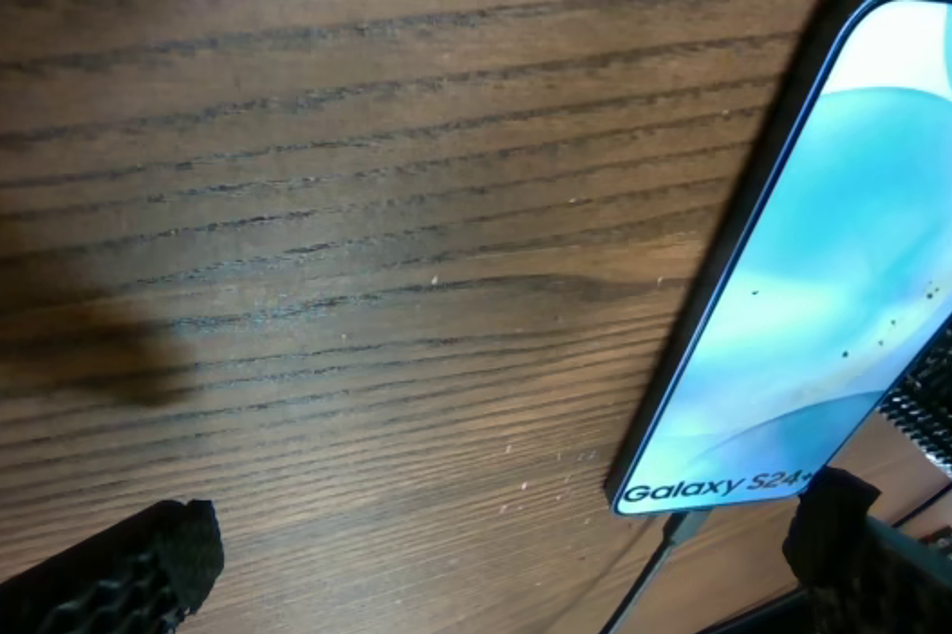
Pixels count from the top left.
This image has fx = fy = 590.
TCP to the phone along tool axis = 0.053 meters
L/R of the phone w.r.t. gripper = right
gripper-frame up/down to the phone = 0.047 meters up
